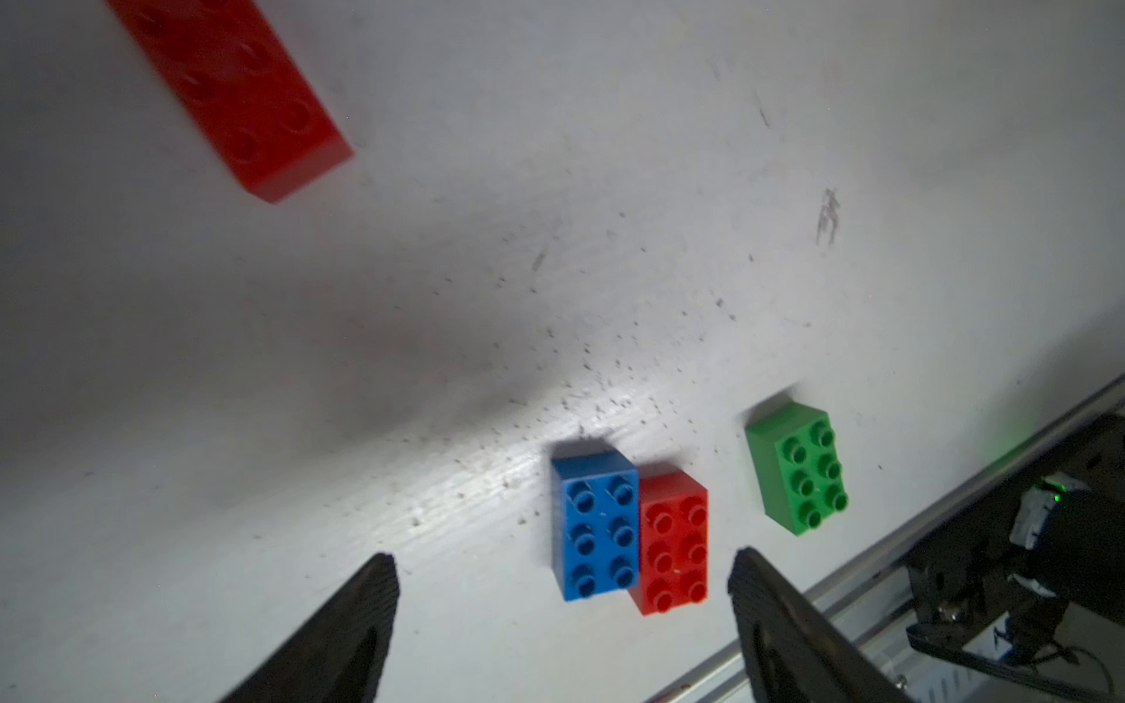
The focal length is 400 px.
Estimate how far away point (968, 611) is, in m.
0.230
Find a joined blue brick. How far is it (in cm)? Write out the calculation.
Location: (595, 481)
Opposite edges: (553, 526), (638, 525)
Apparent span = √((638 − 553)² + (526 − 525)²) = 85 px
True span ≈ 3.4 cm
Depth = focal length × true span / apparent span = 400 × 3.4 / 85 = 16.0 cm
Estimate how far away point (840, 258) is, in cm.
19.8
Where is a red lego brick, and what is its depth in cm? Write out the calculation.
Location: (212, 47)
Opposite edges: (186, 109), (279, 41)
Apparent span = √((279 − 186)² + (109 − 41)²) = 115 px
True span ≈ 3.1 cm
Depth = focal length × true span / apparent span = 400 × 3.1 / 115 = 10.8 cm
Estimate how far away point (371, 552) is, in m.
0.152
